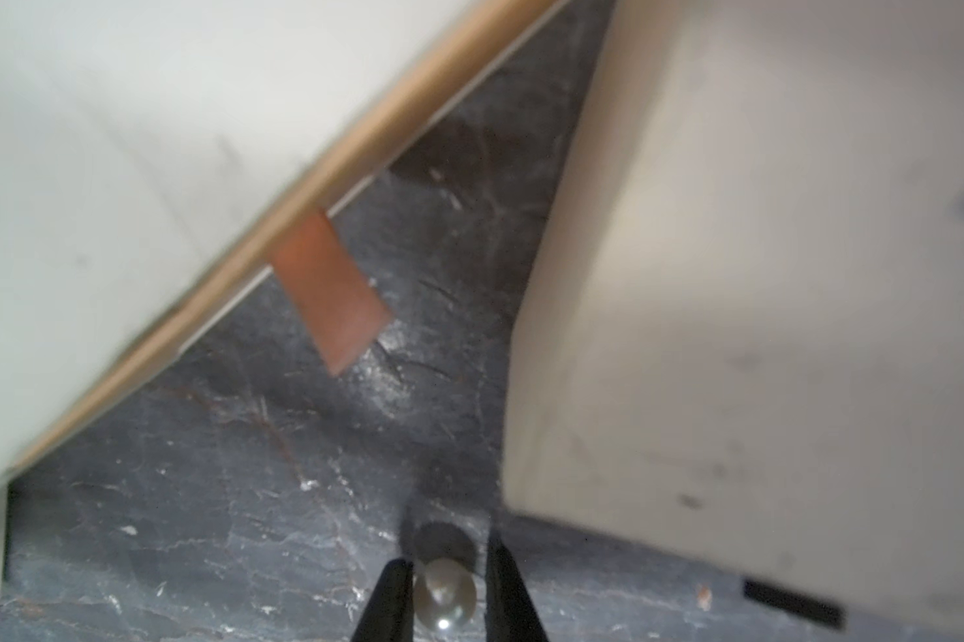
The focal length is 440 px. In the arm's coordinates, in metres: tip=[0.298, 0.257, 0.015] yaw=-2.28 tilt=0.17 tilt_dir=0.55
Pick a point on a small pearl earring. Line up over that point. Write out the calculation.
Small pearl earring: at (444, 597)
Spot straight below the gripper: (445, 595)
Error right in the picture ≈ 0.000 m
Error up in the picture ≈ 0.001 m
Picture right, in the arm's axes = (cos(yaw), sin(yaw)) = (cos(-2.28), sin(-2.28)) = (-0.651, -0.759)
Picture up, in the arm's axes = (-sin(yaw), cos(yaw)) = (0.759, -0.651)
Move = error right × picture right + error up × picture up = 0.000 × (-0.651, -0.759) + 0.001 × (0.759, -0.651) = (0.001, -0.001) m
Target = tip + move = (0.298, 0.257) + (0.001, -0.001) = (0.299, 0.256) m
Length of the move = √(0.001² + (-0.001)²) = 0.001 m
Lined up before the move (within 0.02 m)? 0.001 < 0.02, so yes
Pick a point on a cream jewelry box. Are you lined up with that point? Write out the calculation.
Cream jewelry box: at (29, 169)
Spot straight below the gripper: (445, 595)
Error right in the picture ≈ -0.031 m
Error up in the picture ≈ 0.083 m
Picture right, in the arm's axes = (cos(yaw), sin(yaw)) = (cos(-2.28), sin(-2.28)) = (-0.651, -0.759)
Picture up, in the arm's axes = (-sin(yaw), cos(yaw)) = (0.759, -0.651)
Move = error right × picture right + error up × picture up = -0.031 × (-0.651, -0.759) + 0.083 × (0.759, -0.651) = (0.083, -0.031) m
Target = tip + move = (0.298, 0.257) + (0.083, -0.031) = (0.381, 0.226) m
Length of the move = √(0.083² + (-0.031)²) = 0.089 m
Lined up (within 0.02 m)? 0.089 ≥ 0.02, so no
